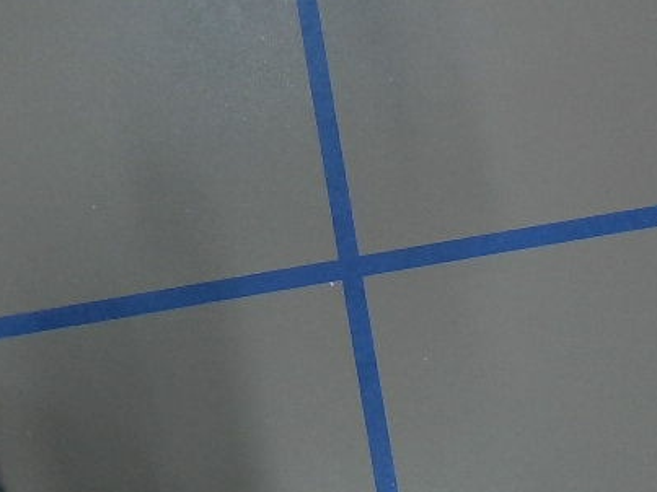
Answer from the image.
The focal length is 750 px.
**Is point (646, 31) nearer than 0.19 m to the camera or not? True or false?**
False

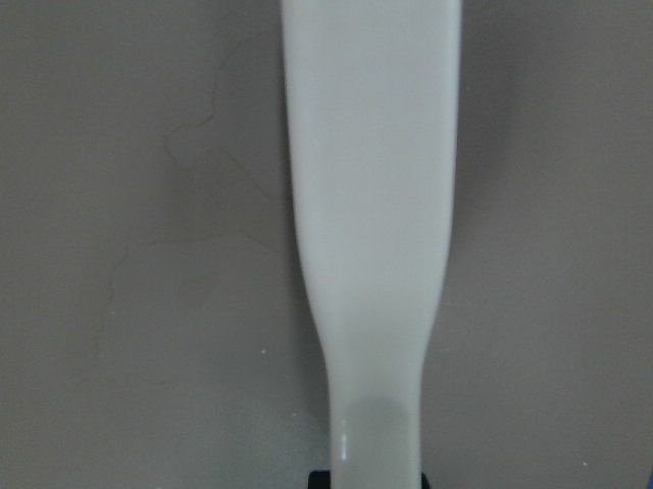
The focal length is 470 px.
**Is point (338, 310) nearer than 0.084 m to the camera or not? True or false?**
False

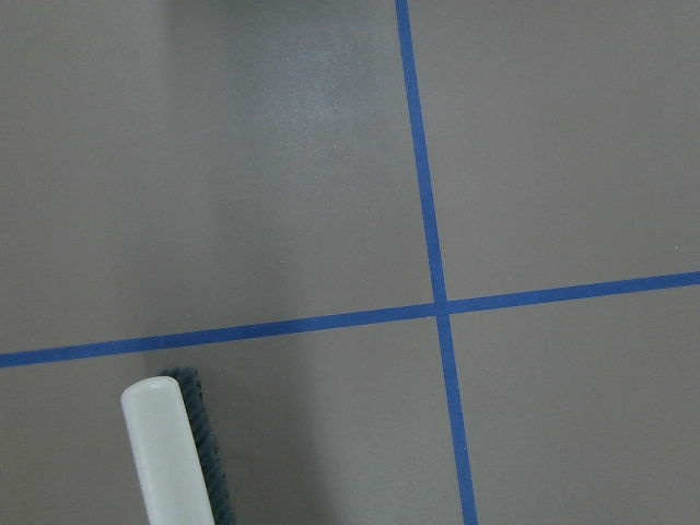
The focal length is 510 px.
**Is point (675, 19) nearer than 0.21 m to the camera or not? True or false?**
False

